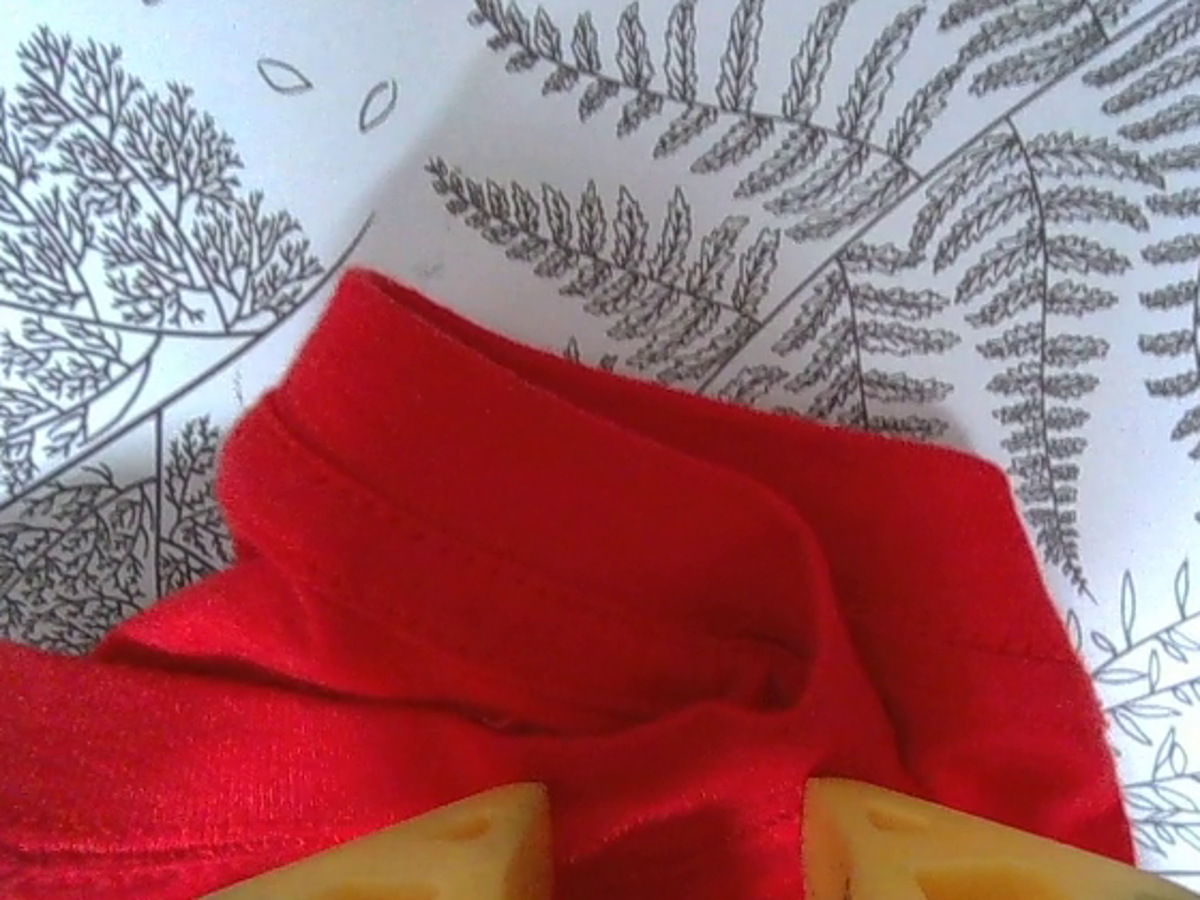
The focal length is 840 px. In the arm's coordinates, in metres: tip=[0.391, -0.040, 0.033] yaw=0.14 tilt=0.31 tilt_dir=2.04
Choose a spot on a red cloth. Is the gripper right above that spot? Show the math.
Red cloth: pixel (669, 607)
Spot straight below the gripper: (682, 803)
Offset right in the picture ~ -0.001 m
Offset up in the picture ~ 0.021 m
Picture right, in the arm's axes = (cos(yaw), sin(yaw)) = (cos(0.14), sin(0.14)) = (0.990, 0.140)
Picture up, in the arm's axes = (-sin(yaw), cos(yaw)) = (-0.140, 0.990)
Move = offset right * picture right + offset up * picture up = -0.001 * (0.990, 0.140) + 0.021 * (-0.140, 0.990) = (-0.004, 0.021) m
Goal = tip + move = (0.391, -0.040) + (-0.004, 0.021) = (0.387, -0.019) m
Distance to move = sqrt((-0.004)**2 + 0.021**2) = 0.021 m
Lined up (within 0.02 m)? 0.021 >= 0.02, so no
